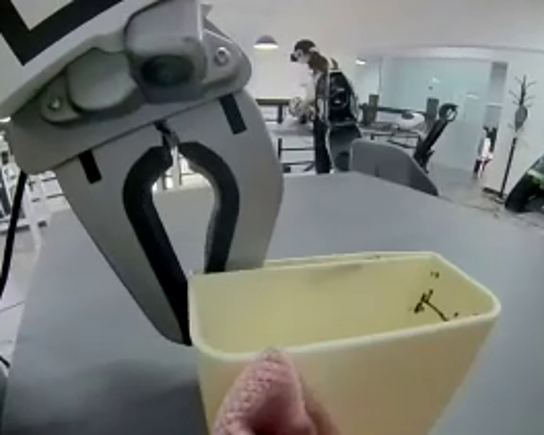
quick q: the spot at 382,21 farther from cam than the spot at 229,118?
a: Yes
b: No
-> a
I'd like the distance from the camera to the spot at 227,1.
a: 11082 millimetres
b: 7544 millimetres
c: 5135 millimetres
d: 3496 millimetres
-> c
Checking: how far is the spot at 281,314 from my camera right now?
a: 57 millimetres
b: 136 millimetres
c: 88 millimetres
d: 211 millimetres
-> b
